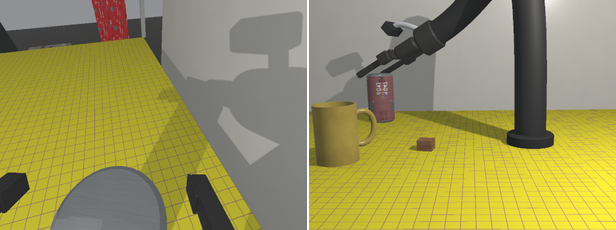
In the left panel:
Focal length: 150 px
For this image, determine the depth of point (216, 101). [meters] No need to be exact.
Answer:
Roughly 0.36 m
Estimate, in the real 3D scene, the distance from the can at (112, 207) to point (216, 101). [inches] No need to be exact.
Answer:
Roughly 13 in
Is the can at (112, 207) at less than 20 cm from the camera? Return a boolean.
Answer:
True
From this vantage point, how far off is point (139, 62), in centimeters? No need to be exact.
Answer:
Roughly 47 cm
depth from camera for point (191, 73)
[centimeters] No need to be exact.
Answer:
Roughly 46 cm
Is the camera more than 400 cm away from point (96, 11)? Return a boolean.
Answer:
False
